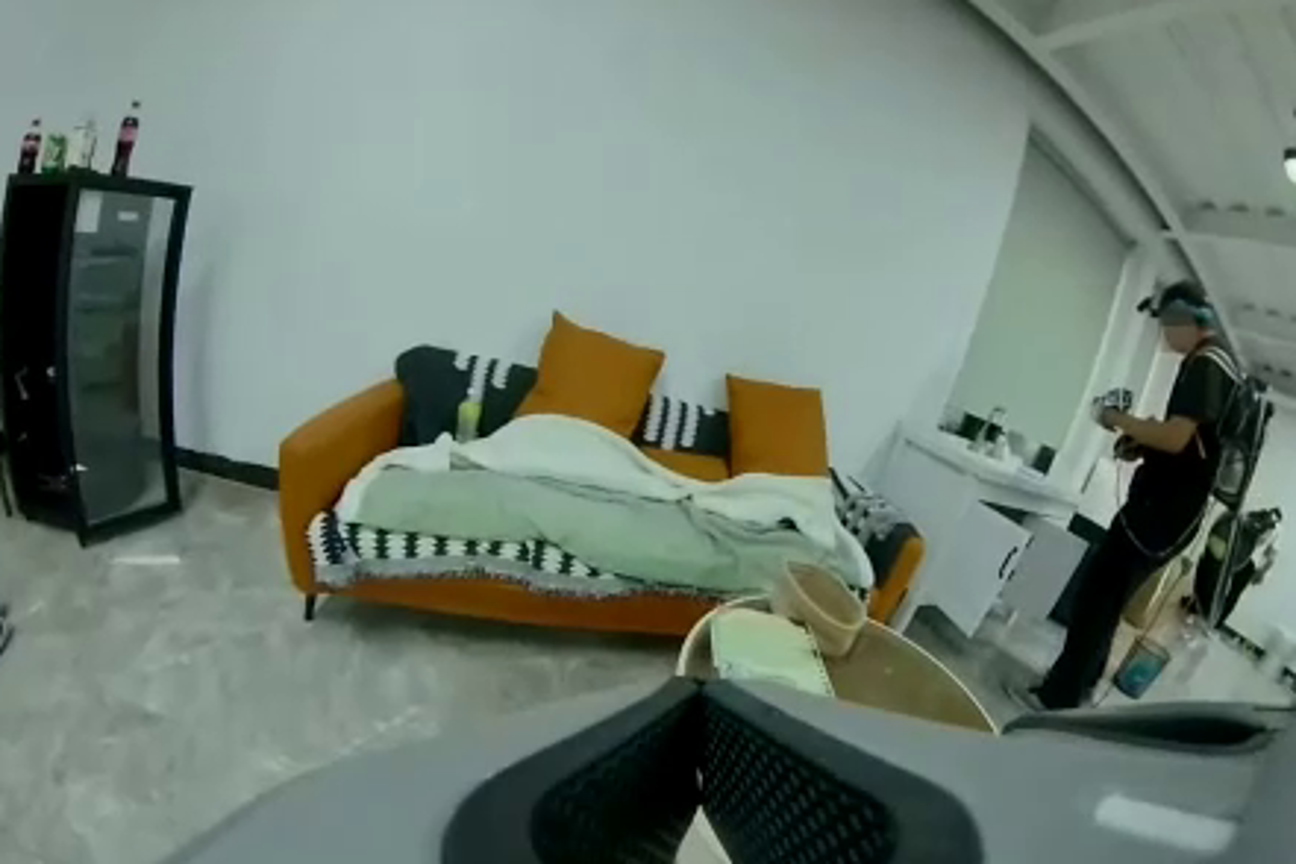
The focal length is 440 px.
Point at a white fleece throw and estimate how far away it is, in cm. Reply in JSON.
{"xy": [562, 451], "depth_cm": 120.9}
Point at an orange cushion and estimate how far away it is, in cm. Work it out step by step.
Pixel: (595, 377)
Edges: (539, 365), (644, 404)
Apparent size = sqrt((644 - 539)^2 + (404 - 365)^2) = 112 px
Real size: about 34.1 cm
Depth = focal length * real size / apparent size = 440 * 34.1 / 112 = 134.0 cm
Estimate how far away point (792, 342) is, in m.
1.641
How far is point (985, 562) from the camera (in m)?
1.440
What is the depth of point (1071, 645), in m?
1.388
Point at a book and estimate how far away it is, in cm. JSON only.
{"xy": [750, 648], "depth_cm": 64.2}
